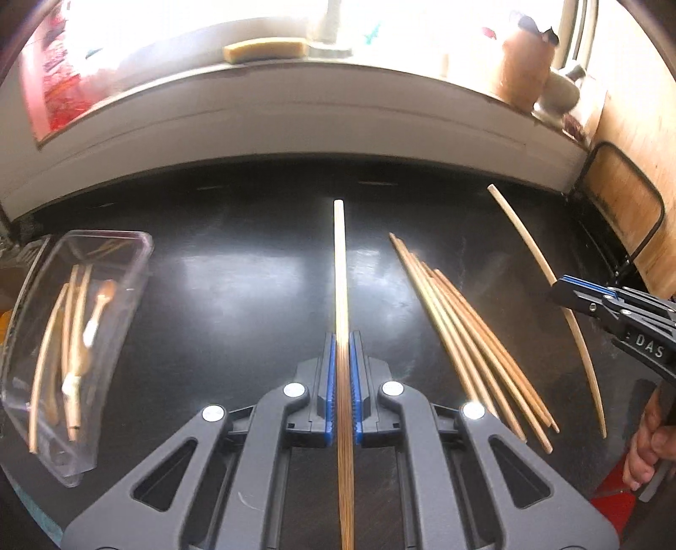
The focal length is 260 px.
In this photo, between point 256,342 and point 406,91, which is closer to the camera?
point 256,342

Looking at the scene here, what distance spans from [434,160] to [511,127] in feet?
0.521

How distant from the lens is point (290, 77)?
24.5cm

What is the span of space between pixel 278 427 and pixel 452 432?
52 mm

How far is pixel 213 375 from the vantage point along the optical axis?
187mm

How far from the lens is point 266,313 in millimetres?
228

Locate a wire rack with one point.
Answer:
(625,212)

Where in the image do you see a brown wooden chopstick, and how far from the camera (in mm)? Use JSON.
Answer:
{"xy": [340, 288], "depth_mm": 142}

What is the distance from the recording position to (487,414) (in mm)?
61

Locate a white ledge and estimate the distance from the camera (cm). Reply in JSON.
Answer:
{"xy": [338, 127], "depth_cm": 31.0}

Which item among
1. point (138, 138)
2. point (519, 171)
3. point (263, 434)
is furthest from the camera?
point (519, 171)

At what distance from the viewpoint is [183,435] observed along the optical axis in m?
0.053

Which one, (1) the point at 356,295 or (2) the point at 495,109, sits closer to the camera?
(1) the point at 356,295

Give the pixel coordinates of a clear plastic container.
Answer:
(131,250)

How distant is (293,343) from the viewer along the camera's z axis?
0.702 ft

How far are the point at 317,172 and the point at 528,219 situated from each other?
384mm

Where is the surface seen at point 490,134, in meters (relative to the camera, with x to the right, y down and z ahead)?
(0.243, -0.225, 0.319)

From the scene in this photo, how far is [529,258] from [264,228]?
1.237 feet

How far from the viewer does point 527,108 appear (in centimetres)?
27.4

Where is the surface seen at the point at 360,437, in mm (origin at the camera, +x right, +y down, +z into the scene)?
(6, 49, 66)

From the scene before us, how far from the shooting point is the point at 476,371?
0.671 ft
